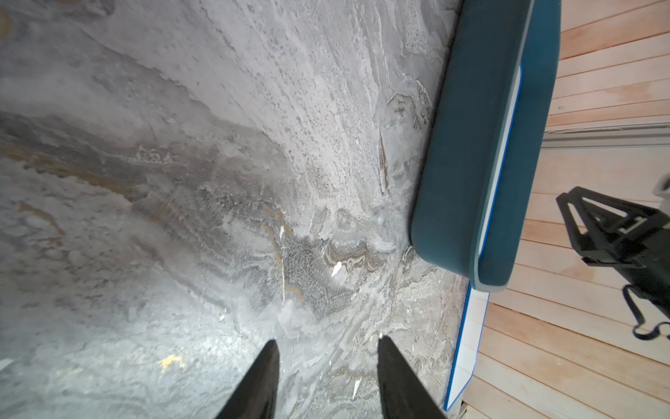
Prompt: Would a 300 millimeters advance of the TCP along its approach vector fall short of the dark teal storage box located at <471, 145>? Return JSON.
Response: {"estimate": false}

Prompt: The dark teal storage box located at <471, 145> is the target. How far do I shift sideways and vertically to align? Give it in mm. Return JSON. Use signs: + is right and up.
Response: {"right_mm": 127, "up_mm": 45}

